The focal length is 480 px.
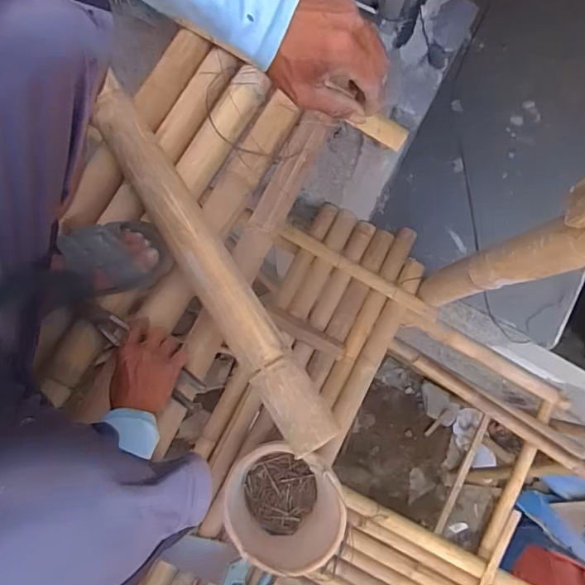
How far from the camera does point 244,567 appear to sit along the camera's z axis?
1243 millimetres

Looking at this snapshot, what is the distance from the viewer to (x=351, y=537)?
6.695ft

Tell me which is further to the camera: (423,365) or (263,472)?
(423,365)

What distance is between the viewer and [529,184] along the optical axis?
164.6 cm

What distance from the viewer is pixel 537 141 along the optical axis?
166.1cm

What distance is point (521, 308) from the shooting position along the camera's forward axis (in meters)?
1.54

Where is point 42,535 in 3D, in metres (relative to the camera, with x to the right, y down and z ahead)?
(-0.143, 0.139, 0.275)

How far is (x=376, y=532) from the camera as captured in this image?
79.53 inches

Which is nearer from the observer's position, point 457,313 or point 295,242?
point 295,242

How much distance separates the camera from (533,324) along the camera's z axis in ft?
5.06

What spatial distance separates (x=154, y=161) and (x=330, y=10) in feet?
1.25

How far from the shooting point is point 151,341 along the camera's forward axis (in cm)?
66.0

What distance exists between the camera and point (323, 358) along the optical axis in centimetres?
136.2

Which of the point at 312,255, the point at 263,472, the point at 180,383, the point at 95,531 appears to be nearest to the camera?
the point at 95,531

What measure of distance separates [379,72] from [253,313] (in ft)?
1.10

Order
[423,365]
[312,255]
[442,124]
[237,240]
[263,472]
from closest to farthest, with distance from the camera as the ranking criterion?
[237,240] → [263,472] → [312,255] → [442,124] → [423,365]

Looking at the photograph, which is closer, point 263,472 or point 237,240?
point 237,240

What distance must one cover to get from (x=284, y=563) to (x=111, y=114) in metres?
1.01

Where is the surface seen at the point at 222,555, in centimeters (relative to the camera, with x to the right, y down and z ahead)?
(-17.9, 67.5, 125.4)

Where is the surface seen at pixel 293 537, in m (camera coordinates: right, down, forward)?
(0.002, 0.611, 1.223)

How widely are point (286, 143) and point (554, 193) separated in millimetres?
1220

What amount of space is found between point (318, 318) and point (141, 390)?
0.84 metres

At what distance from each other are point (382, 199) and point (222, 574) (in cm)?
116.7
